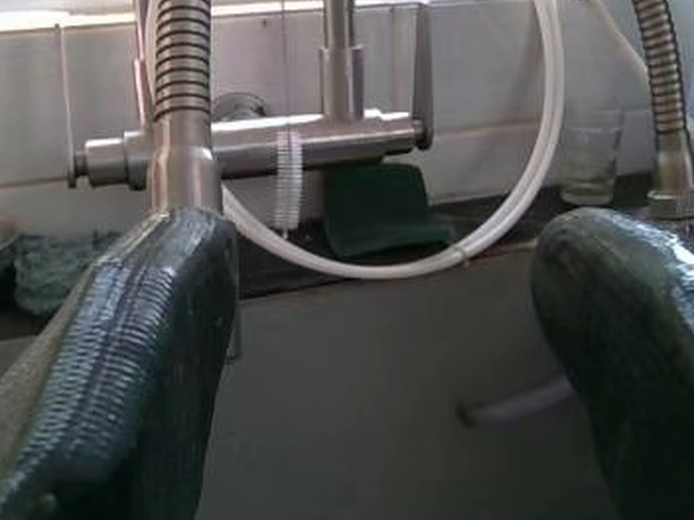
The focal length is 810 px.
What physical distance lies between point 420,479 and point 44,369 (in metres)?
0.44

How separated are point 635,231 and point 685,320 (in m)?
0.02

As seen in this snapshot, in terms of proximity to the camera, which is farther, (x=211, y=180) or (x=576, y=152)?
(x=576, y=152)

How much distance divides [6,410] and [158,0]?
0.16m

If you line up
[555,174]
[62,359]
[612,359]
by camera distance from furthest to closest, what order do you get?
[555,174], [612,359], [62,359]

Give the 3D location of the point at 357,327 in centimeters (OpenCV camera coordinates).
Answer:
(0.6, 3.6, 43.4)

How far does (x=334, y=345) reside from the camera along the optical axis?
0.43 metres

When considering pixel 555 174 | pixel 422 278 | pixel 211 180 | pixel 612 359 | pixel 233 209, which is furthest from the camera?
pixel 555 174

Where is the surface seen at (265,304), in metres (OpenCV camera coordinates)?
(-0.042, 0.022, 0.409)

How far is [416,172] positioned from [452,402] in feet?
0.45

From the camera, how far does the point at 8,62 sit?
393 mm

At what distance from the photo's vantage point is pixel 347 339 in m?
0.43

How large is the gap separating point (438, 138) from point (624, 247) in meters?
0.40

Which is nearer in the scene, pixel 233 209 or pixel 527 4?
pixel 233 209

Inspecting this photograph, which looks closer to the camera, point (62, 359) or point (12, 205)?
point (62, 359)

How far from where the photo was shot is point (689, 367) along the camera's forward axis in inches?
2.69

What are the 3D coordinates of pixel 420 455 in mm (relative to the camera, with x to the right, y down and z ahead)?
(44, 115, 479)

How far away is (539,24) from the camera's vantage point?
0.48 meters

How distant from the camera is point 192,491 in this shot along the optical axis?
0.260 feet

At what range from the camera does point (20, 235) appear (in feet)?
1.33

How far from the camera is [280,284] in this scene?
0.41 metres

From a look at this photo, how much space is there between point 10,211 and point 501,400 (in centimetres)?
30.3

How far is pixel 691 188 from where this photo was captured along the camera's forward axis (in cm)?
33.1
